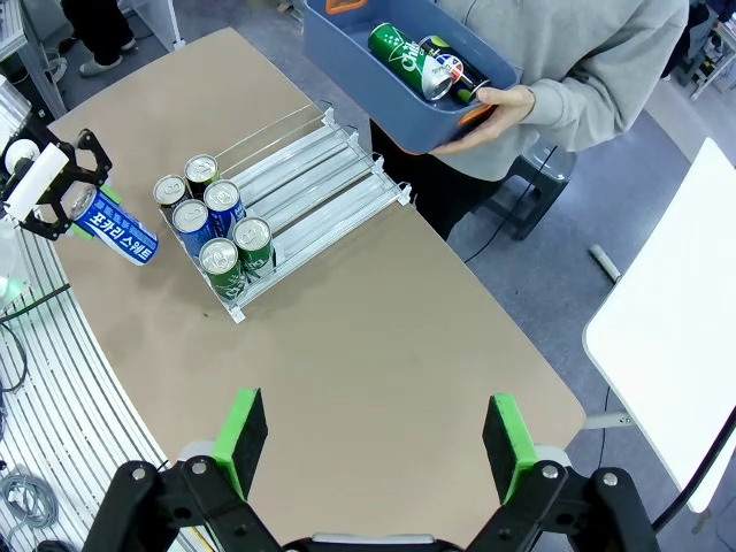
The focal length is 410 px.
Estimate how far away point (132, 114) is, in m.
0.736
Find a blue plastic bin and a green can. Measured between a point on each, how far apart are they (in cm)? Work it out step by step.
Blue plastic bin: pixel (395, 104), depth ≈ 49.4 cm
Green can: pixel (251, 235), depth ≈ 53.6 cm
Difference across the image ≈ 25.2 cm
Depth difference = 53.6 - 49.4 = 4.2 cm
Total distance = √(difference across the image² + depth difference²) = √(25.2² + 4.2²) = 25.5 cm
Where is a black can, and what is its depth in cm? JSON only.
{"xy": [466, 94], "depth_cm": 51.2}
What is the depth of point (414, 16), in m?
0.552
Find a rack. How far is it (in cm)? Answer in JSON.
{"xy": [305, 178], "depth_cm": 73.0}
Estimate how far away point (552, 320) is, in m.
1.727
